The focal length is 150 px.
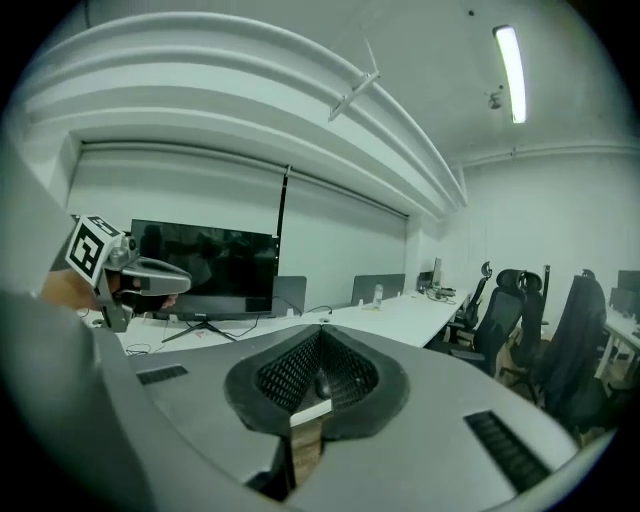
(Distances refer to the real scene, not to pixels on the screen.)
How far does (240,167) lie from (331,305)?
4.507ft

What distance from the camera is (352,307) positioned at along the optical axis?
3.737ft

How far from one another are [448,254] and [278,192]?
273.0 cm

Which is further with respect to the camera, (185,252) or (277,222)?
(277,222)

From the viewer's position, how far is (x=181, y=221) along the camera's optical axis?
772 millimetres

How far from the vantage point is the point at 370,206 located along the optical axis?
1.612 m

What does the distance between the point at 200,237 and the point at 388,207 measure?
73.89 inches

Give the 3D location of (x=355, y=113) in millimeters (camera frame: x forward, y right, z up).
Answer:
(746, 221, 887)

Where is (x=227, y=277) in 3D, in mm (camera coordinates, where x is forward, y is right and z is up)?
(568, -386, -100)

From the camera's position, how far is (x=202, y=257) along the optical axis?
20.24 inches

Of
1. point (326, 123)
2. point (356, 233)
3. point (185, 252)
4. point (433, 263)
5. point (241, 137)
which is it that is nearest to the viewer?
point (185, 252)

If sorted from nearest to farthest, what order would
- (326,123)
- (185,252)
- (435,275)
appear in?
(185,252) < (326,123) < (435,275)

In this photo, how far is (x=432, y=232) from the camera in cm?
211.5

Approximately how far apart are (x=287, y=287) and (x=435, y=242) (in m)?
2.533

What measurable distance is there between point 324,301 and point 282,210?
85.7 cm

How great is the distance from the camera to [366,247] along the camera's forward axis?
158.6cm

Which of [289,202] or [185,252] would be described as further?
[289,202]

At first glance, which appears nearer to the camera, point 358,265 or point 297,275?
point 297,275

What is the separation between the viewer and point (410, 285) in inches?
73.62

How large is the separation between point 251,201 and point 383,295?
1.373 metres

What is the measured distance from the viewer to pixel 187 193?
0.777 m

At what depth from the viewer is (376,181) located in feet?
4.457

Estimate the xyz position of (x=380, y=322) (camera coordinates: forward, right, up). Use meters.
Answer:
(0.889, 0.385, -0.445)
